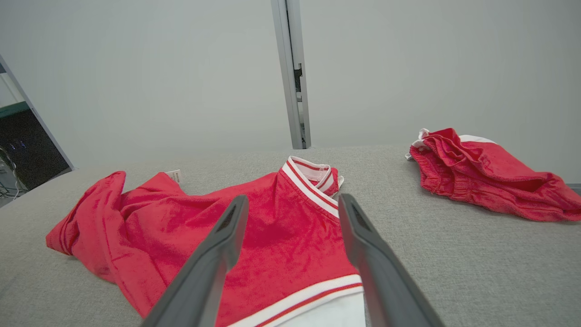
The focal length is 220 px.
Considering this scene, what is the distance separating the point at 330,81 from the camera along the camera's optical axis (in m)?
0.658

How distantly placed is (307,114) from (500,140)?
0.601 meters

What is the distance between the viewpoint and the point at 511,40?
1.763 ft

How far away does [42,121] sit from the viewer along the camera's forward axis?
0.795 m

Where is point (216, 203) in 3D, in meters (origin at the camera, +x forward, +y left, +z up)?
(0.256, 0.084, -0.046)

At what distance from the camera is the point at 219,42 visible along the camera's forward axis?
25.06 inches

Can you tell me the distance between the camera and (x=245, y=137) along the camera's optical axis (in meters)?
0.772

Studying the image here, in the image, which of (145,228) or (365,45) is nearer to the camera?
(145,228)

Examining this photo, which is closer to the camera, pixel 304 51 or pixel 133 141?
pixel 304 51

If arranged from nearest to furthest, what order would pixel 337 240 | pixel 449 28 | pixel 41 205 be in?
pixel 337 240
pixel 41 205
pixel 449 28

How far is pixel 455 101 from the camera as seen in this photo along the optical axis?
0.633 m

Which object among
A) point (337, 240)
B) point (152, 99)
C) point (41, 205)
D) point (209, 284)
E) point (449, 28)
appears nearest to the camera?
point (209, 284)

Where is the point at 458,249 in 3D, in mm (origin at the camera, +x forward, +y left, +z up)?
(217, -167, -86)

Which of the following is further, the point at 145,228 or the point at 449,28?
the point at 449,28

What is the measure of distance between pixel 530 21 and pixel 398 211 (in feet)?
2.175

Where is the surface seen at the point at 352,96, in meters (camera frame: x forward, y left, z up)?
(0.670, -0.189, 0.201)

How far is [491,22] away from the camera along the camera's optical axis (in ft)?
1.726

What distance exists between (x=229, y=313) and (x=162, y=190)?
0.667 ft

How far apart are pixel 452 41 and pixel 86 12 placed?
3.377 feet

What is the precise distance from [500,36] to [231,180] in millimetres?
744

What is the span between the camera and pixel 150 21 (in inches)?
24.42

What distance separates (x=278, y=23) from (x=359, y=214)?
65.5cm

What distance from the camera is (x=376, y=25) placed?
22.49 inches
